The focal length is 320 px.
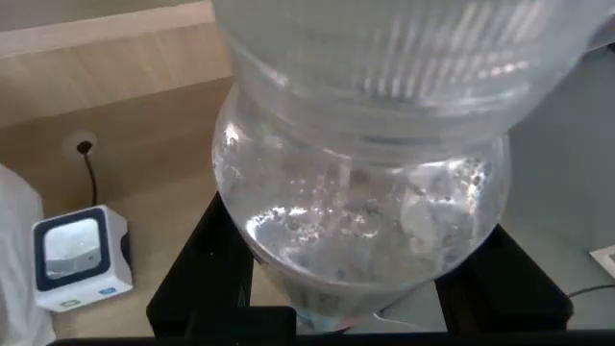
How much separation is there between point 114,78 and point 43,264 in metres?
0.315

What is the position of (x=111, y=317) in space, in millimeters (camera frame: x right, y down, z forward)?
(-264, 198, 422)

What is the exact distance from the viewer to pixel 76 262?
1.315 ft

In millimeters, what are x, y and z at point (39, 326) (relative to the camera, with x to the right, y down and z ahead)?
(-330, 192, 386)

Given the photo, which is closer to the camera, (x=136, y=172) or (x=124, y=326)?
(x=124, y=326)

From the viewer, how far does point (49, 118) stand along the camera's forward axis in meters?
0.565

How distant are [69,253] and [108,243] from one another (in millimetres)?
47

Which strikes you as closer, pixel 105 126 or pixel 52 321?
pixel 52 321

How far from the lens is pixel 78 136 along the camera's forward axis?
559 mm

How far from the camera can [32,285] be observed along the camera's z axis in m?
0.384

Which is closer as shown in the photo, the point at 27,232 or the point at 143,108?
the point at 27,232

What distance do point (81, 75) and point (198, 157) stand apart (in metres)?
0.230

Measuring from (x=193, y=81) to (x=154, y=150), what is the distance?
0.477 feet

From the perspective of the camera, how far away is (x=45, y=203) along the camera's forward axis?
0.497 m

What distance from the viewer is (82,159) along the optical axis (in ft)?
1.769

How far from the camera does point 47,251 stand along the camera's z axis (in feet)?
1.317

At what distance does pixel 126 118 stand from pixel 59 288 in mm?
316

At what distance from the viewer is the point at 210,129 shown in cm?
58.8

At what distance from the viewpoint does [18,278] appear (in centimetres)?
38.0

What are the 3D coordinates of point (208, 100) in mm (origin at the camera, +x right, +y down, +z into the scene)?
(-194, -140, 618)

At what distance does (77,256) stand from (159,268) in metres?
0.104
